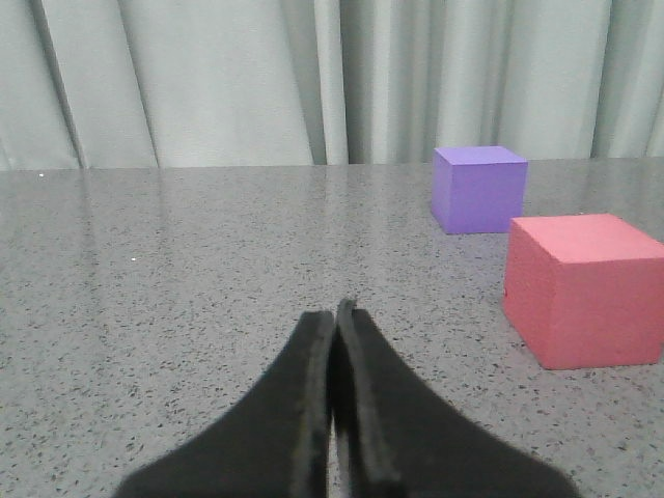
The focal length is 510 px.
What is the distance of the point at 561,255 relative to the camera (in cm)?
23.8

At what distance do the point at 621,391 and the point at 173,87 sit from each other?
1.837ft

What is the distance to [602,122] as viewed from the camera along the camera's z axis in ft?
2.120

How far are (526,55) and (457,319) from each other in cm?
44.8

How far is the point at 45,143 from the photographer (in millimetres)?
631

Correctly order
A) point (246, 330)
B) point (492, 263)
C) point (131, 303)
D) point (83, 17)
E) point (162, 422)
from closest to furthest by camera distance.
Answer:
point (162, 422)
point (246, 330)
point (131, 303)
point (492, 263)
point (83, 17)

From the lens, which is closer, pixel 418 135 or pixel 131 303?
pixel 131 303

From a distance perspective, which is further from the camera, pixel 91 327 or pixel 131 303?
pixel 131 303

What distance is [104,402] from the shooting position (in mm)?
241

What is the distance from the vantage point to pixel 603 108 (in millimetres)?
640

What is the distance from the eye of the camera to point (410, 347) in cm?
27.4

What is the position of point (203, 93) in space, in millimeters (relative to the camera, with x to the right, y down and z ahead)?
(-157, -161, 621)

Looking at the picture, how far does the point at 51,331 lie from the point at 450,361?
0.228 m

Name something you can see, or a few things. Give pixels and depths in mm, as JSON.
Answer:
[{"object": "pink cube", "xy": [582, 287], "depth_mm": 235}]

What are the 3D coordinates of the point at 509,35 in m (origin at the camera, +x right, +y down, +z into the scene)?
(0.219, -0.236, 0.635)

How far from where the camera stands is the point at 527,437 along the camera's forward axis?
21.4 centimetres

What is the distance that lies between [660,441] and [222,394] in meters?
0.190

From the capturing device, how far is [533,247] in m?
0.258
